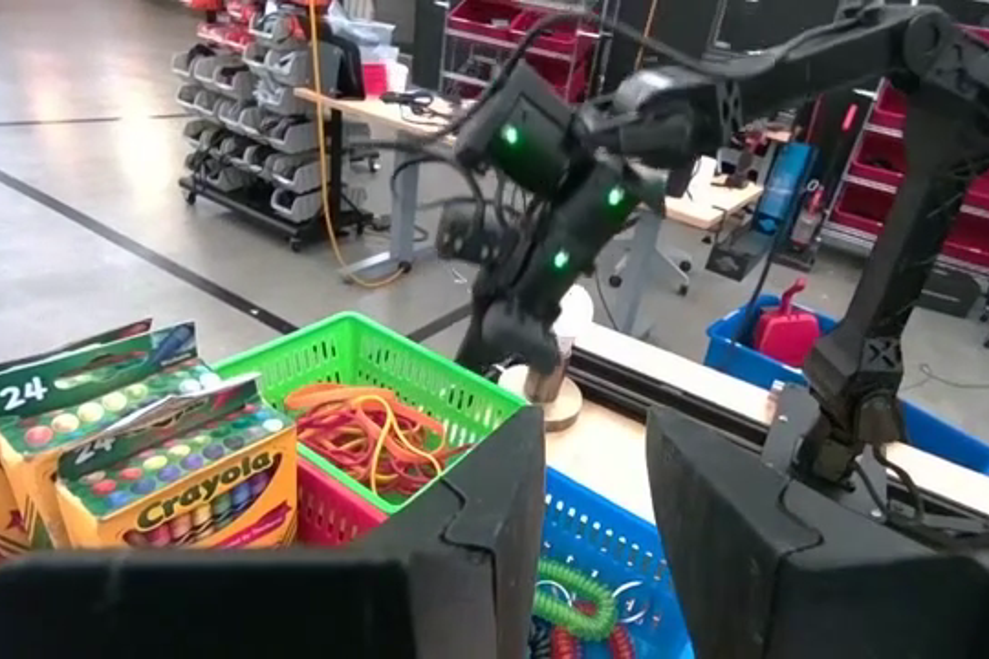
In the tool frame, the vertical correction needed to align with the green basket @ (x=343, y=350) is 0.091 m down.
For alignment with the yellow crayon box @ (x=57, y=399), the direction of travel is left.
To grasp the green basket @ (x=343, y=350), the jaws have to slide left.
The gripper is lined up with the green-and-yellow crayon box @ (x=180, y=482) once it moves 0.136 m left and 0.061 m down.
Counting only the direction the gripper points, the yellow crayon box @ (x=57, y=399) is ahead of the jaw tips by 0.098 m.
